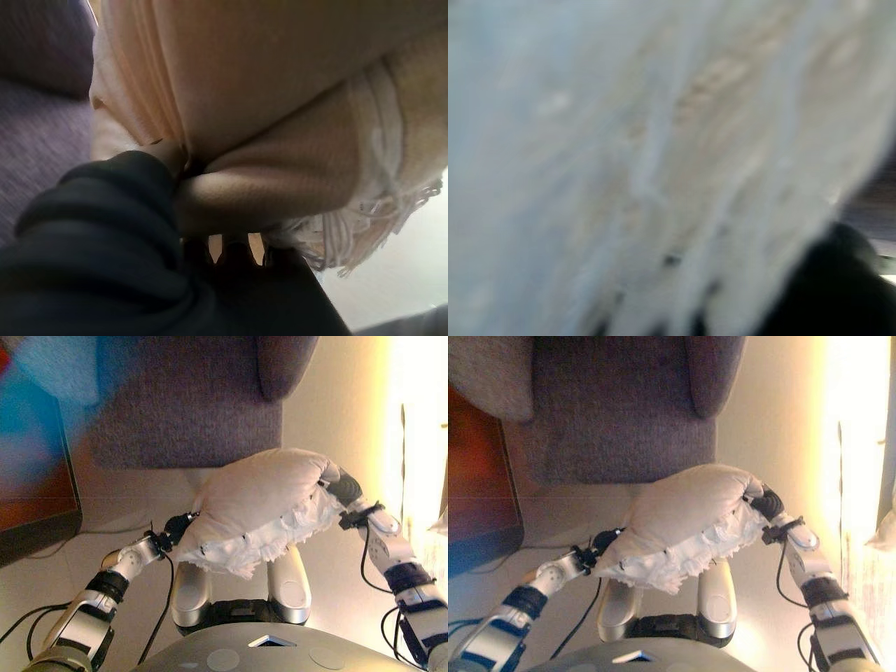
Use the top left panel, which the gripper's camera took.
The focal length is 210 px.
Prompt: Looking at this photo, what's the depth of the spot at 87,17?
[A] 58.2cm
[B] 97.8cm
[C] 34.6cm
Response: [C]

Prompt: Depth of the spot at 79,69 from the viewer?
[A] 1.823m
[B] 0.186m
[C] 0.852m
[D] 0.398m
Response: [D]

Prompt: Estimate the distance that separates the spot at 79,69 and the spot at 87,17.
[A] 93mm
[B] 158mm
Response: [A]

